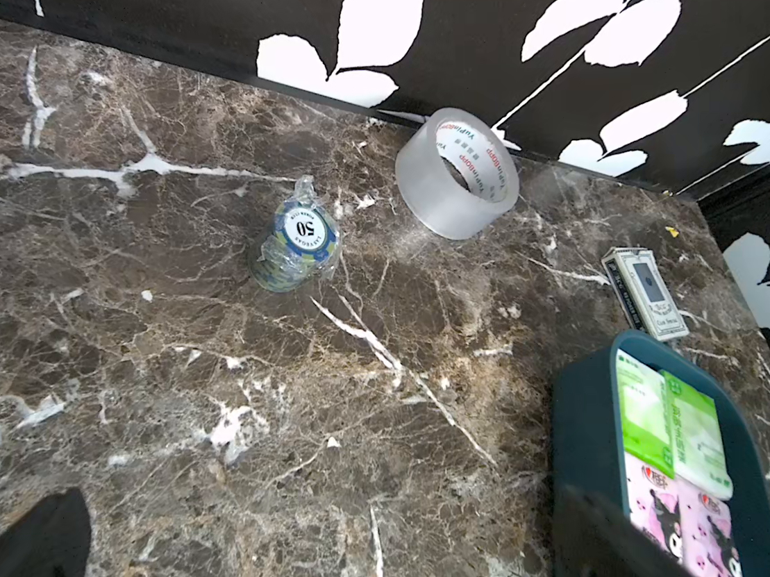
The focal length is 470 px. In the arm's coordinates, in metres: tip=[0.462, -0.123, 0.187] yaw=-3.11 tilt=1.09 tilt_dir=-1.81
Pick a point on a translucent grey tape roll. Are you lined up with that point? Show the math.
Translucent grey tape roll: at (455, 139)
Going straight down, the gripper lands at: (171, 541)
Gap right in the image ~ 0.196 m
Gap up in the image ~ 0.298 m
Image right, in the arm's axes = (cos(yaw), sin(yaw)) = (cos(-3.11), sin(-3.11)) = (-1.000, -0.032)
Image up, in the arm's axes = (-sin(yaw), cos(yaw)) = (0.032, -1.000)
Move = gap right * image right + gap up * image up = 0.196 * (-1.000, -0.032) + 0.298 * (0.032, -1.000) = (-0.186, -0.304) m
New position = tip + move = (0.462, -0.123) + (-0.186, -0.304) = (0.276, -0.427) m
Distance to move = sqrt((-0.186)**2 + (-0.304)**2) = 0.356 m
Lined up (within 0.02 m)? 0.356 >= 0.02, so no
